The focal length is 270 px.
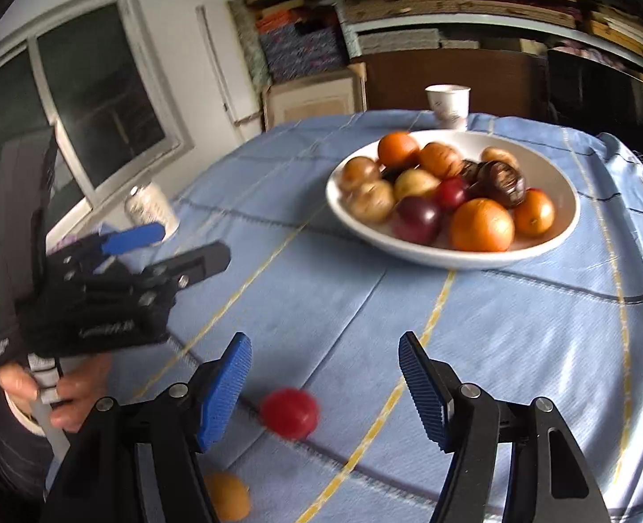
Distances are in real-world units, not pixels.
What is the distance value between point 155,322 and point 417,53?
1365 millimetres

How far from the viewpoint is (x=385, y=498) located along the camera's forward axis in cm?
9.7

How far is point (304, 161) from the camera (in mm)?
432

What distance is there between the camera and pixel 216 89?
1237 mm

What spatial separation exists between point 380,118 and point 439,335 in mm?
511

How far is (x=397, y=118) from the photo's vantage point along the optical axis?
50.4 centimetres

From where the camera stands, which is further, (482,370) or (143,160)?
(143,160)

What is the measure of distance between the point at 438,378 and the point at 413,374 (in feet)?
0.05

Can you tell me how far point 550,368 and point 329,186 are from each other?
0.24 meters

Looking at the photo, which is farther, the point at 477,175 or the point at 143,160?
the point at 143,160

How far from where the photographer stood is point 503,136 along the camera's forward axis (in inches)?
13.98

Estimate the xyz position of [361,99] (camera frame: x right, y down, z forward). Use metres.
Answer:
(0.188, -0.780, 1.143)

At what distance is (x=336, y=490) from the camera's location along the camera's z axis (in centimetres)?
10.6

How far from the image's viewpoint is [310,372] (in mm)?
165

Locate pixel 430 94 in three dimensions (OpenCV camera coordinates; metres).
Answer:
(0.177, -0.275, 0.362)

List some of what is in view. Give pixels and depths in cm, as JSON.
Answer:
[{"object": "red fruit", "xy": [289, 413], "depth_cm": 12.3}]

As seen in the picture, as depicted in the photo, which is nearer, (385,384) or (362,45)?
(385,384)

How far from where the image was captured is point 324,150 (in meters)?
0.45
